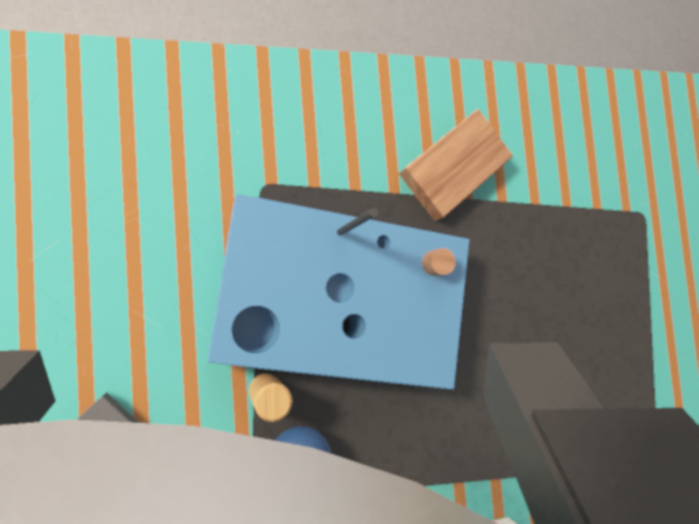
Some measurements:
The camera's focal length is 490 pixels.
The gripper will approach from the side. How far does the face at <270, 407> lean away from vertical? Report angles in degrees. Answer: 90
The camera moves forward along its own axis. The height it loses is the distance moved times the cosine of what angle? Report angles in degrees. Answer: 17
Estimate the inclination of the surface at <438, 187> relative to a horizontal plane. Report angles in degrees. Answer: 0
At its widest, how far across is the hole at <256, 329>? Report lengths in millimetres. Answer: 29
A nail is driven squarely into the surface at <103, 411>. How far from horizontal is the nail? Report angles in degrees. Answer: 89
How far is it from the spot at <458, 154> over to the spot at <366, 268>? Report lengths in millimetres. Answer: 119
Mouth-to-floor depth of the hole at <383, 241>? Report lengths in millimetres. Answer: 11
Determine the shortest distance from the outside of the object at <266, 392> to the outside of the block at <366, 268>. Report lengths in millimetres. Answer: 7
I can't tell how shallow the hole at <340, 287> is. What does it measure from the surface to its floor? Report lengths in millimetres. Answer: 13
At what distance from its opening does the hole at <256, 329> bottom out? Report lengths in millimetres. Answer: 27
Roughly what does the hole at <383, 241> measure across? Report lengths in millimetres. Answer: 9
